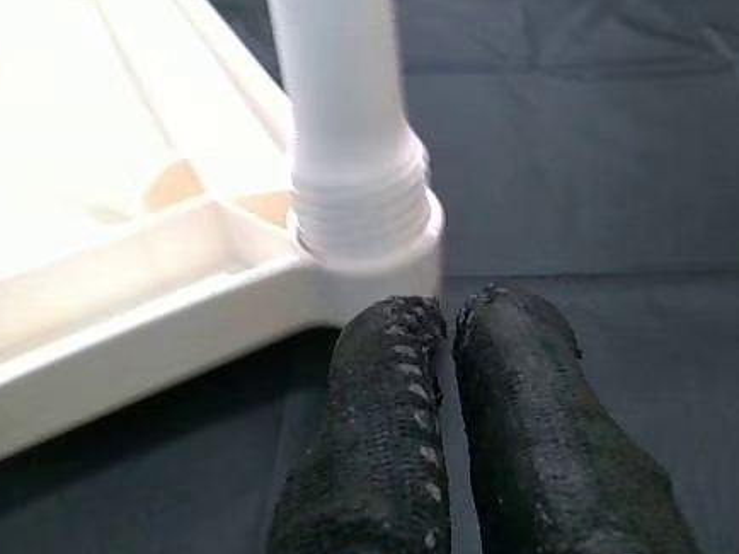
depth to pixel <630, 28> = 0.428m
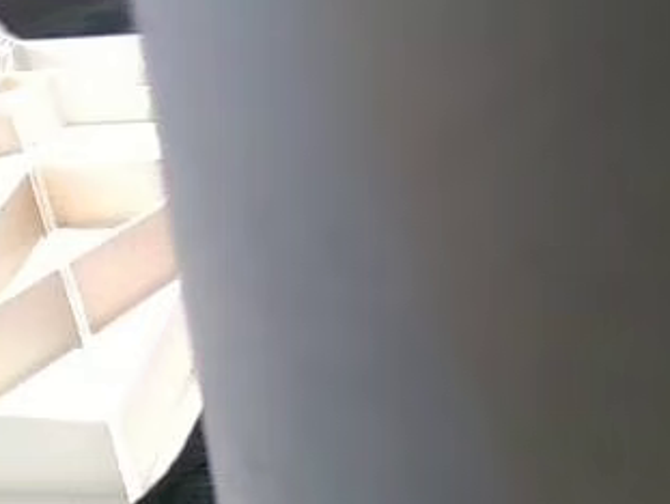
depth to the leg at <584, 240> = 0.046m
